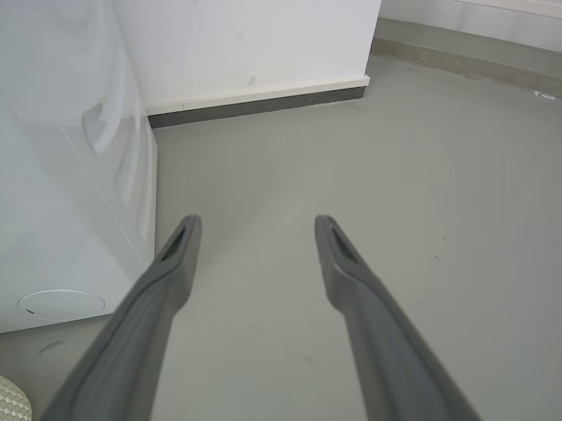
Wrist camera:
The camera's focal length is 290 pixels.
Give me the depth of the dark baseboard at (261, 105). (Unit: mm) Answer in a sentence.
The depth of the dark baseboard at (261, 105) is 909 mm.
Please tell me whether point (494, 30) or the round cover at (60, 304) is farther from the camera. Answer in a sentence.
Checking point (494, 30) against the round cover at (60, 304), the farther from the camera turns out to be point (494, 30).
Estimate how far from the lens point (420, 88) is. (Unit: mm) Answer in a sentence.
The camera's distance to point (420, 88) comes out to 1058 mm.
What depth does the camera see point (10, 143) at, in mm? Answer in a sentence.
Relative to the camera, point (10, 143) sits at a depth of 206 mm.
